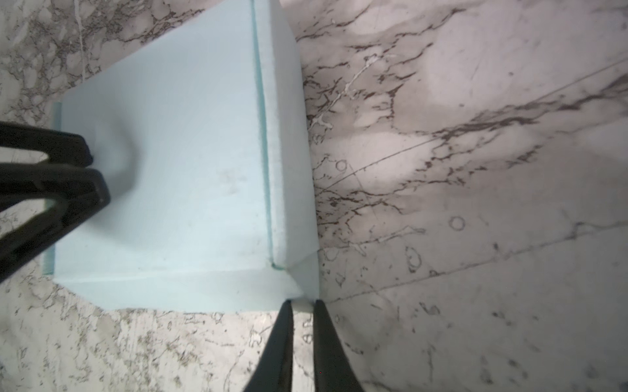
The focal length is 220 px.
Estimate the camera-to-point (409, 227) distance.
9.6 centimetres or so.
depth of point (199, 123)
Point (199, 123) sits about 8.9 centimetres away.
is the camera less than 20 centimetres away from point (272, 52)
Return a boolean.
true
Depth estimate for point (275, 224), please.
Somewhere near 7.4 centimetres.
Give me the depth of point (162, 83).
Maybe 9.9 centimetres.
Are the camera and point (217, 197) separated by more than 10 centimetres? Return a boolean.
false
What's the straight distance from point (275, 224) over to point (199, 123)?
Roughly 5.1 centimetres.
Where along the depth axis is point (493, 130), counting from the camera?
It's 8.7 centimetres away.
